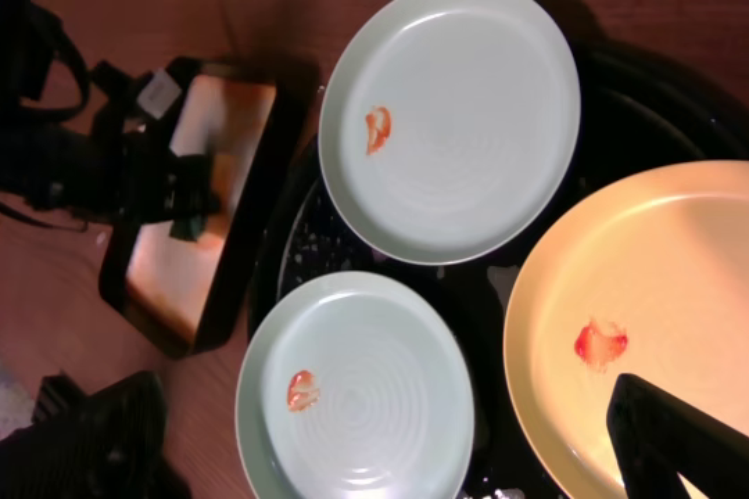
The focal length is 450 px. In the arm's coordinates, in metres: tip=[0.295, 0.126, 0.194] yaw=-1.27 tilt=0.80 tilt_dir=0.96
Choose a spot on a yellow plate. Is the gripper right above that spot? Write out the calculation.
Yellow plate: pixel (691, 277)
Going straight down, the gripper lands at: (564, 359)
Gap right in the picture ~ 0.064 m
Gap up in the picture ~ 0.042 m
Picture right, in the arm's axes = (cos(yaw), sin(yaw)) = (cos(-1.27), sin(-1.27)) = (0.296, -0.955)
Picture up, in the arm's axes = (-sin(yaw), cos(yaw)) = (0.955, 0.296)
Move = gap right * picture right + gap up * picture up = 0.064 * (0.296, -0.955) + 0.042 * (0.955, 0.296) = (0.059, -0.049) m
Goal = tip + move = (0.295, 0.126) + (0.059, -0.049) = (0.354, 0.077) m
Distance to move = sqrt(0.059**2 + (-0.049)**2) = 0.077 m
Lined up (within 0.02 m)? 0.077 >= 0.02, so no
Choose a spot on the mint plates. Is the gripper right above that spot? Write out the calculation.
Mint plates: pixel (355, 388)
Going straight down, the gripper lands at: (564, 359)
Gap right in the picture ~ -0.143 m
Gap up in the picture ~ -0.027 m
Picture right, in the arm's axes = (cos(yaw), sin(yaw)) = (cos(-1.27), sin(-1.27)) = (0.296, -0.955)
Picture up, in the arm's axes = (-sin(yaw), cos(yaw)) = (0.955, 0.296)
Move = gap right * picture right + gap up * picture up = -0.143 * (0.296, -0.955) + (-0.027) * (0.955, 0.296) = (-0.068, 0.129) m
Goal = tip + move = (0.295, 0.126) + (-0.068, 0.129) = (0.227, 0.255) m
Distance to move = sqrt((-0.068)**2 + 0.129**2) = 0.146 m
Lined up (within 0.02 m)? 0.146 >= 0.02, so no
